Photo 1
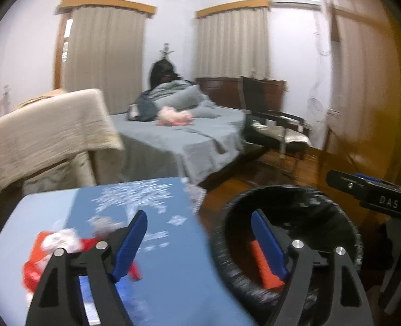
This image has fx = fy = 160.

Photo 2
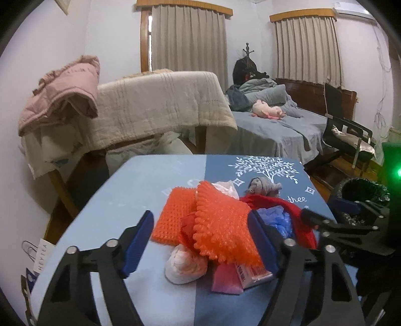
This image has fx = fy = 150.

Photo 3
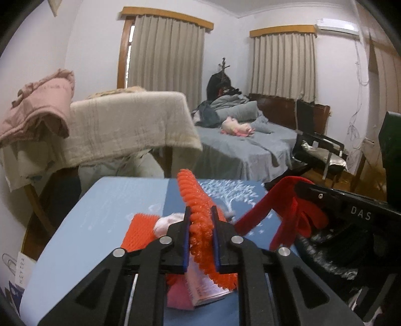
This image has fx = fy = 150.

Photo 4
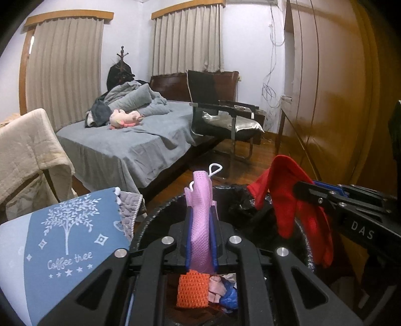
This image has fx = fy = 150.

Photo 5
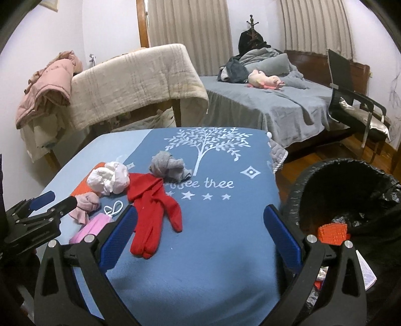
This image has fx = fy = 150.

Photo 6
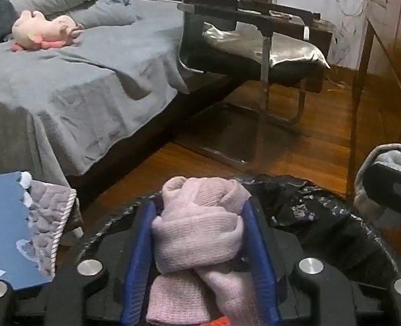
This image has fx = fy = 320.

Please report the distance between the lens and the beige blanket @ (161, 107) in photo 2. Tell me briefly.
Maybe 0.61 meters.
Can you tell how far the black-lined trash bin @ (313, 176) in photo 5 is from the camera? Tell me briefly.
Approximately 0.21 meters.
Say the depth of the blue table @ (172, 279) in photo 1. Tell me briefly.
The blue table @ (172, 279) in photo 1 sits about 0.20 meters away.
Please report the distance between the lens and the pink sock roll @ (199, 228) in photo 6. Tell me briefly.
0.11 meters from the camera.
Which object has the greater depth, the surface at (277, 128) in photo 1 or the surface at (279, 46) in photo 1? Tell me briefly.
The more distant is the surface at (279, 46) in photo 1.
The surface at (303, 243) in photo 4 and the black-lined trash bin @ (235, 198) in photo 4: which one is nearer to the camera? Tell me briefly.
The surface at (303, 243) in photo 4 is the nearer one.
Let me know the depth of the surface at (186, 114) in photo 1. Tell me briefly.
It's roughly 1.27 meters from the lens.
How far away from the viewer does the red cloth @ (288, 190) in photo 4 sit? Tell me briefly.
That's 0.15 meters.
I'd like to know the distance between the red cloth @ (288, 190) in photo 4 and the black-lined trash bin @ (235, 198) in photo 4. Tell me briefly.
Estimated: 0.21 meters.
